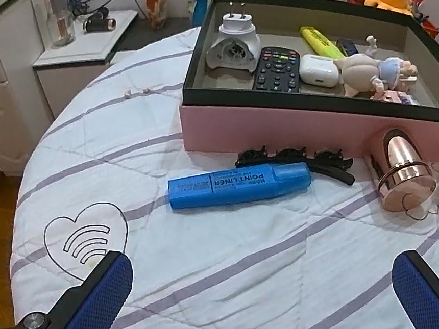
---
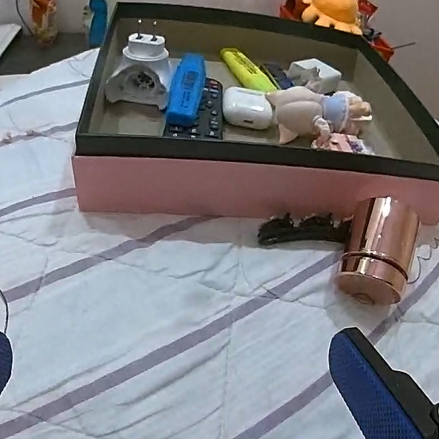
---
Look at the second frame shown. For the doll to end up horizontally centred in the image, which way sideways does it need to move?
left
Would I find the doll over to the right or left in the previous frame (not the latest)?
right
